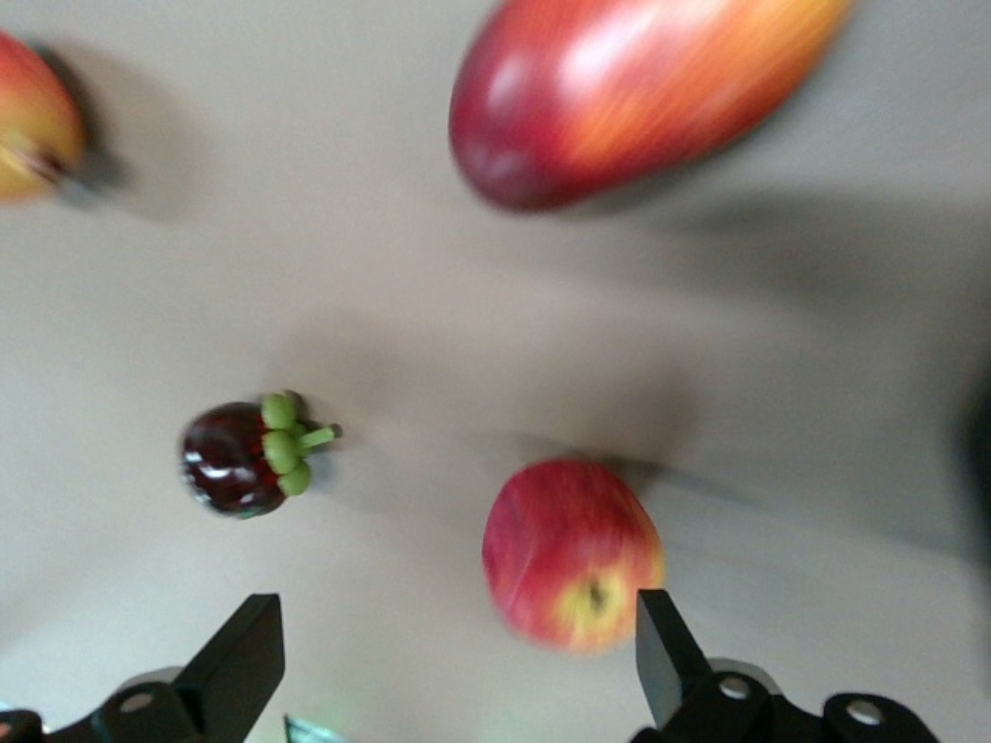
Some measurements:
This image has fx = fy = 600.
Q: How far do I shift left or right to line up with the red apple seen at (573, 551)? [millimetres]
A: 37 right
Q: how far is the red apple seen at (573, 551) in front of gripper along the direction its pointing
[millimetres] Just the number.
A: 51
